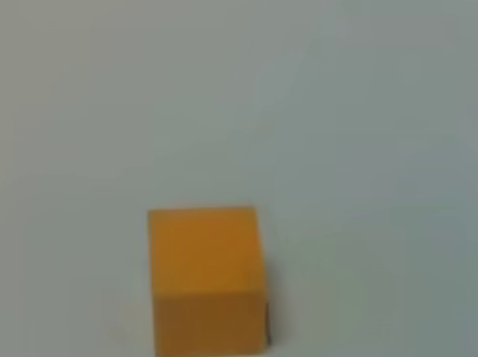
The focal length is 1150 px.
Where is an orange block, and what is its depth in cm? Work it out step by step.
Position in the image: (210, 279)
Edges: (205, 210), (213, 355)
Apparent size = √((213 − 205)² + (355 − 210)²) = 145 px
Actual size ≈ 5.4 cm
Depth = focal length × actual size / apparent size = 1150 × 5.4 / 145 = 42.8 cm
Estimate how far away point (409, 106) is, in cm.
52.9
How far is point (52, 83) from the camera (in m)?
0.519
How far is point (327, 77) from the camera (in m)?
0.537
